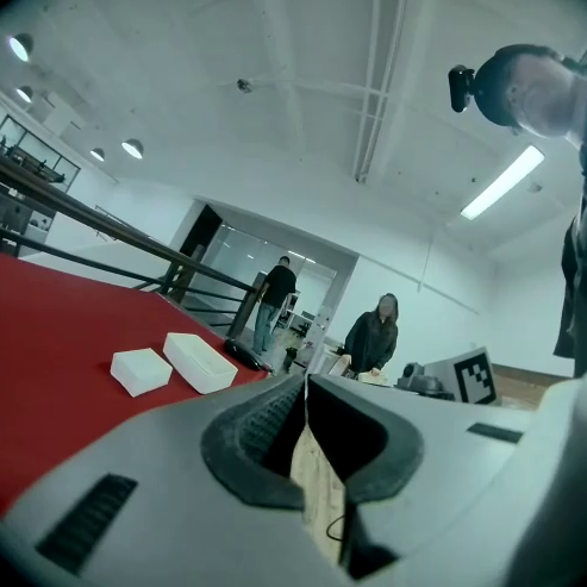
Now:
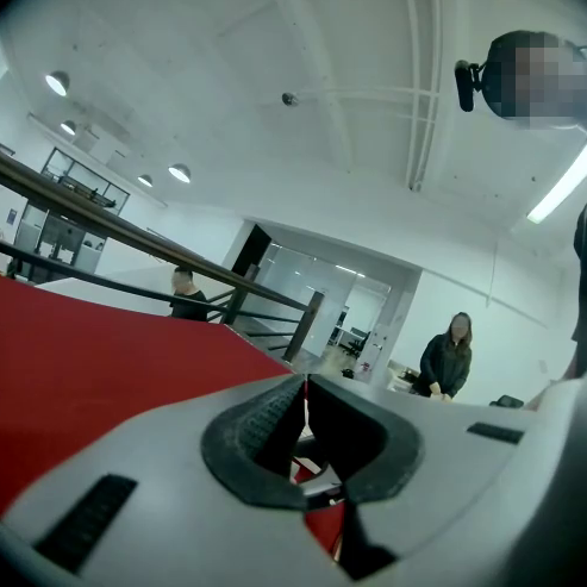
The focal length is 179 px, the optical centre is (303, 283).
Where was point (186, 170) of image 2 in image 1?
[139, 146]
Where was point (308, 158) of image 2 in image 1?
[263, 143]
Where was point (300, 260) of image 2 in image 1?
[251, 243]
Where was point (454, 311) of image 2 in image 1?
[383, 292]
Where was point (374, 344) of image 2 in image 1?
[317, 324]
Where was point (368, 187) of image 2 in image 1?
[317, 176]
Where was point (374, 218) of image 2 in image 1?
[319, 205]
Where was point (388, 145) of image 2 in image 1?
[339, 138]
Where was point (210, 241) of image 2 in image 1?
[159, 220]
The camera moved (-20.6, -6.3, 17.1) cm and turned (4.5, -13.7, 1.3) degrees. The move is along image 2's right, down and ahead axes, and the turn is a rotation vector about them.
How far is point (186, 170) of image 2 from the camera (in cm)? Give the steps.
In image 1: (139, 146)
Lens distortion: too large to triangulate
Depth ≈ 299.2 cm
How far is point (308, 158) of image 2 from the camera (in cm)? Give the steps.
In image 1: (263, 143)
Lens distortion: too large to triangulate
Depth ≈ 322.9 cm
